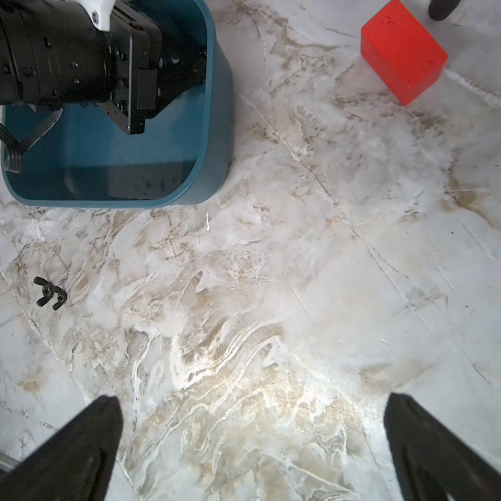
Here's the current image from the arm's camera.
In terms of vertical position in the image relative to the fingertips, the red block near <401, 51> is further up.
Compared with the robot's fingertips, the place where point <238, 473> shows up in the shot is lower.
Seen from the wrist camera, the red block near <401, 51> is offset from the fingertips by 9.9 cm to the right.
